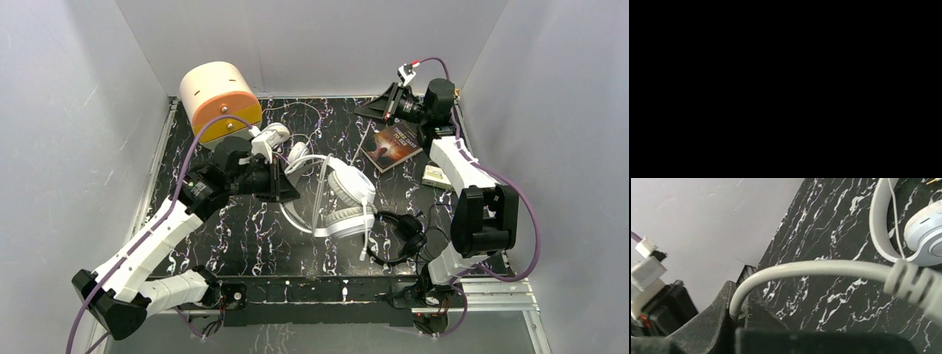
Query: Let me know the depth of the spot at pixel x=733, y=254.
Result: 37.6 inches
Query: What is the distance between the camera and the spot at pixel x=855, y=301?
Result: 21.1 inches
Query: please estimate depth for the spot at pixel x=785, y=303
Result: 28.9 inches
Query: Is the spot at pixel x=828, y=217 or is the spot at pixel x=800, y=200 the farther one from the camera?
Result: The spot at pixel x=800, y=200
Query: the depth at the spot at pixel x=790, y=193?
Result: 34.3 inches
Query: How far from the camera would you say the spot at pixel x=665, y=203 is?
Result: 31.6 inches
